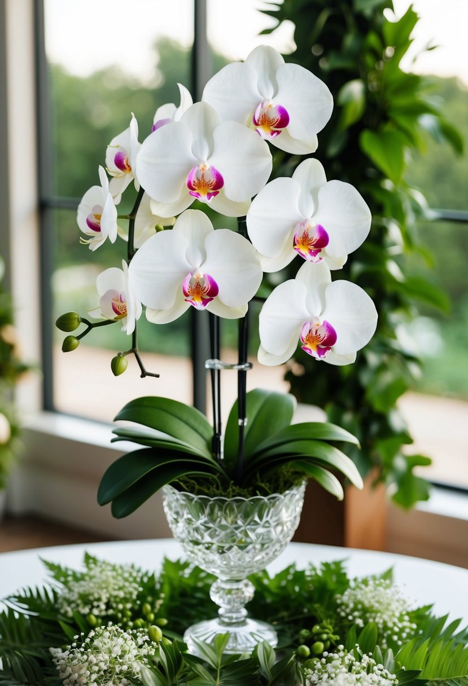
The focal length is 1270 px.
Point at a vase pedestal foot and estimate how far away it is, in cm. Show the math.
Location: (236, 634)
Endpoints: (184, 635), (276, 634)
Size in pixels = sqrt((276 - 184)^2 + (635 - 634)^2) = 92 px
Real size: about 8.2 cm
Distance from the camera = focal length * real size / size in pixels = 1270 * 8.2 / 92 = 113.2 cm
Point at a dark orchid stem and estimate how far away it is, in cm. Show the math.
Location: (242, 373)
Endpoints: (240, 482), (244, 216)
Size in pixels = sqrt((244 - 240)^2 + (482 - 216)^2) = 266 px
Real size: about 22.8 cm
Distance from the camera = focal length * real size / size in pixels = 1270 * 22.8 / 266 = 108.9 cm
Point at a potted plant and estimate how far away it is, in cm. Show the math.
Location: (222, 280)
Endpoints: (230, 647), (234, 66)
Size in pixels = sqrt((234 - 230)^2 + (647 - 66)^2) = 581 px
Real size: about 46.0 cm
Distance from the camera = focal length * real size / size in pixels = 1270 * 46.0 / 581 = 100.6 cm
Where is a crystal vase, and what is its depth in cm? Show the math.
Location: (232, 553)
Endpoints: (230, 652), (235, 497)
Size in pixels = sqrt((235 - 230)^2 + (652 - 497)^2) = 155 px
Real size: about 13.5 cm
Distance from the camera = focal length * real size / size in pixels = 1270 * 13.5 / 155 = 110.6 cm
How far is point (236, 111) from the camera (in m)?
1.007
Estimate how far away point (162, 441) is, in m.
1.087
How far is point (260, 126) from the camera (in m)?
1.003
